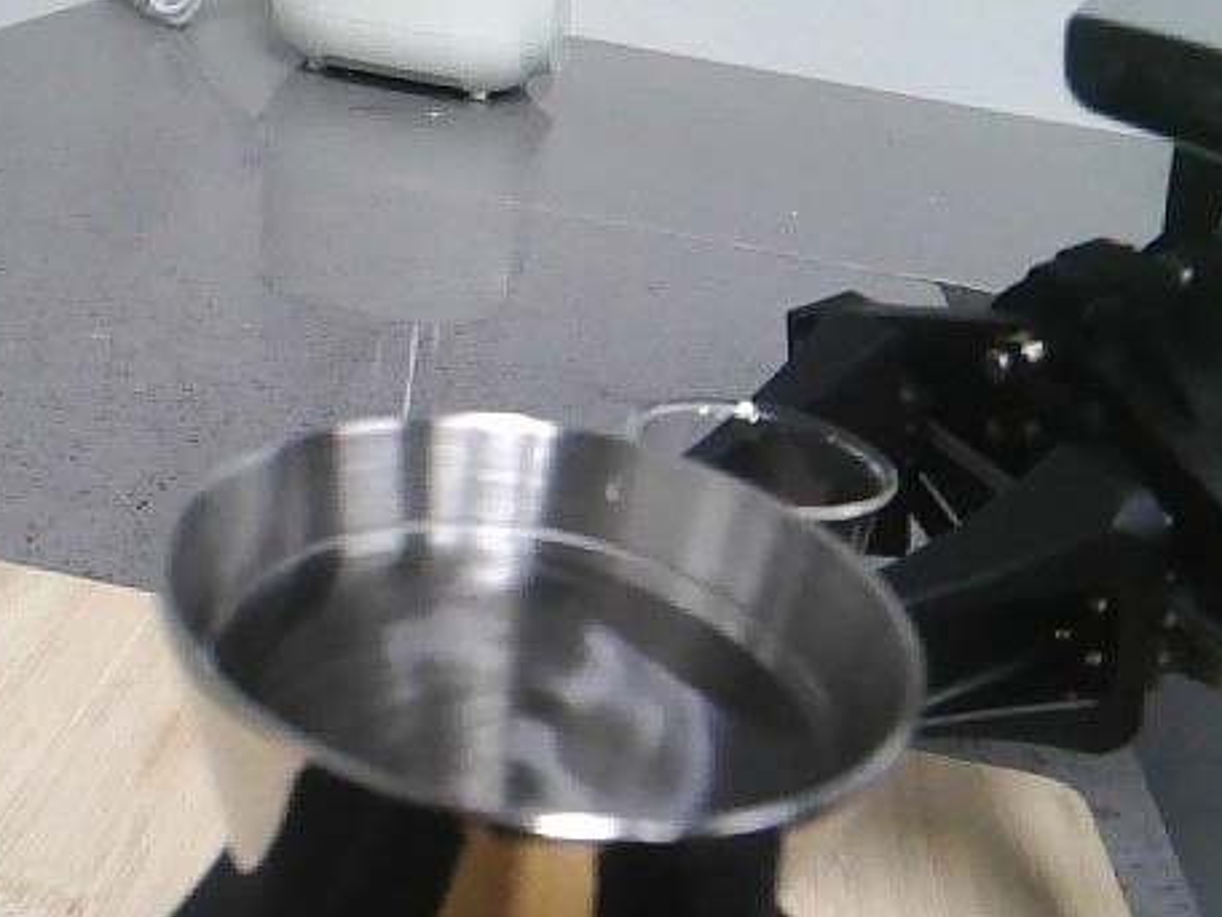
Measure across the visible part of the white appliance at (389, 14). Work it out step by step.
Physical size ≈ 20.5 cm
Edges: (274, 14), (566, 14)
Apparent size = 566 - 274 = 292 px
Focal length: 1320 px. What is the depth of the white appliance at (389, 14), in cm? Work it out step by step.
Depth = focal length * physical size / apparent size = 1320 * 20.5 / 292 = 92.7 cm
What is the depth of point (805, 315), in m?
0.303
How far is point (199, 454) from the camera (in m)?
0.432
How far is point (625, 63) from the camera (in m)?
1.159
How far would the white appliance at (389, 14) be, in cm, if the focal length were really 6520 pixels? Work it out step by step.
Depth = focal length * physical size / apparent size = 6520 * 20.5 / 292 = 457.7 cm
